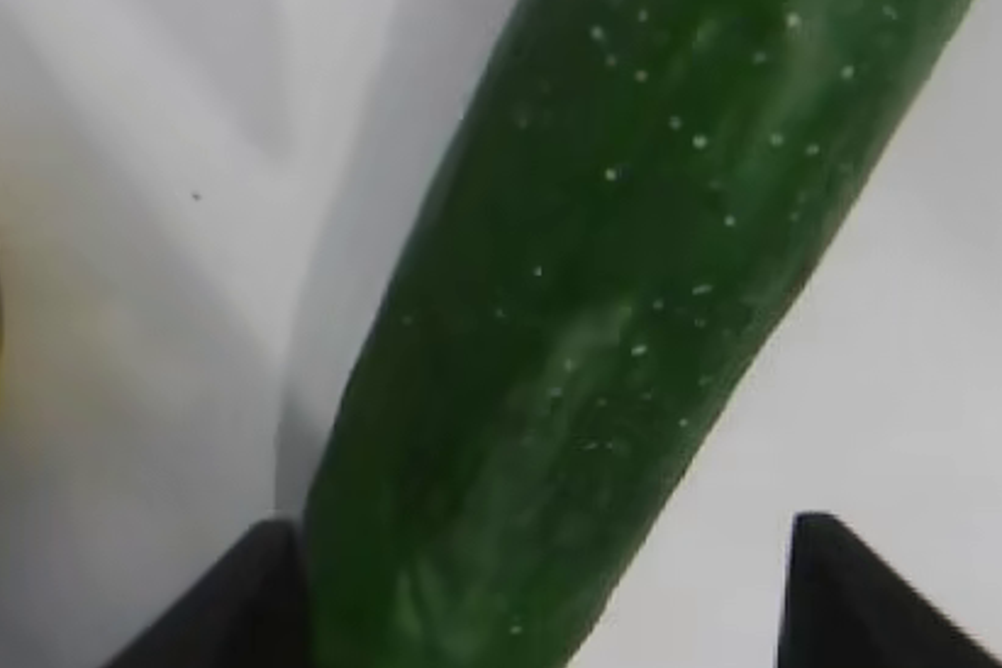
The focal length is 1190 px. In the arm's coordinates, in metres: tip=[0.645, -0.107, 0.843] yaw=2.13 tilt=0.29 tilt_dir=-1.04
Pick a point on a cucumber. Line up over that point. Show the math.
Cucumber: at (639, 271)
Where the gripper would land: (579, 501)
Error right in the picture ≈ 0.006 m
Error up in the picture ≈ 0.028 m
Picture right, in the arm's axes = (cos(yaw), sin(yaw)) = (cos(2.13), sin(2.13)) = (-0.531, 0.848)
Picture up, in the arm's axes = (-sin(yaw), cos(yaw)) = (-0.848, -0.531)
Move = error right × picture right + error up × picture up = 0.006 × (-0.531, 0.848) + 0.028 × (-0.848, -0.531) = (-0.027, -0.010) m
Goal = tip + move = (0.645, -0.107) + (-0.027, -0.010) = (0.618, -0.117) m
Distance to move = √((-0.027)² + (-0.010)²) = 0.029 m
Lined up before moving (within 0.02 m)? 0.029 ≥ 0.02, so no
